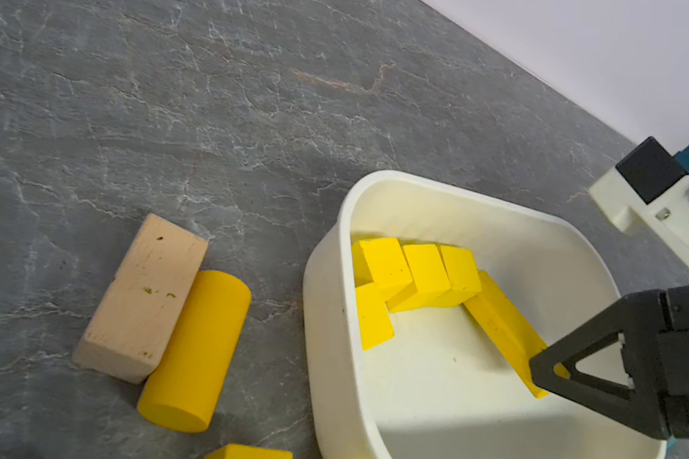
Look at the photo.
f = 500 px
Comparing how far the yellow cylinder at (x=181, y=390) and the white tub at (x=431, y=424) are from the camera, the nearer is the yellow cylinder.
For the yellow cylinder at (x=181, y=390), the width is 3 cm.
